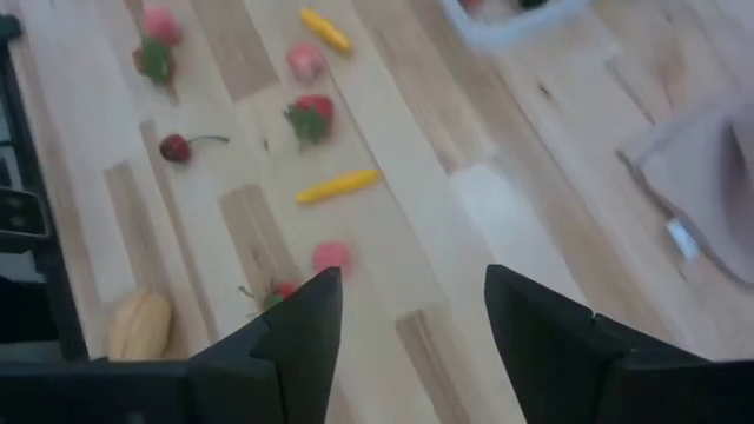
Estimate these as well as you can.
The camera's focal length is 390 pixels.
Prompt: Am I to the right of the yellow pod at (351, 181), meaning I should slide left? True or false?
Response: True

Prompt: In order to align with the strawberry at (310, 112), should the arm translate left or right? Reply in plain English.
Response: With the gripper as reference, the strawberry at (310, 112) sits to the left.

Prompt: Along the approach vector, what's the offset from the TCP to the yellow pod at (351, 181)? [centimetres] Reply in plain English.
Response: Depth-wise, along the approach, the yellow pod at (351, 181) lies in front of the fingers by 19.4 centimetres.

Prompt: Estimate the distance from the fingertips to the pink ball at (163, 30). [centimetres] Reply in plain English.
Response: The gap from the gripper tips to the pink ball at (163, 30) is around 35.8 centimetres.

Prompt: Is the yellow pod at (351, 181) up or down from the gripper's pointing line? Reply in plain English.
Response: In gripper coordinates, pointing straight at the yellow pod at (351, 181) requires the gripper to move down.

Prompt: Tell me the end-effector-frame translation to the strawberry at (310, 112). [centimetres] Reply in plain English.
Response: The hand-frame displacement from the fingertips to the strawberry at (310, 112) is 6.3 centimetres left, 2.5 centimetres up and 20.7 centimetres forward.

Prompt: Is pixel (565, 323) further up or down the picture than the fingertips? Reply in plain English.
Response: In the picture, pixel (565, 323) appears further down.

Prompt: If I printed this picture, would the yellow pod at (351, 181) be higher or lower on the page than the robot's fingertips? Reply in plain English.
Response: The yellow pod at (351, 181) is higher in the picture.

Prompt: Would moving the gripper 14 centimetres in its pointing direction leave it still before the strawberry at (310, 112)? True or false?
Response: True

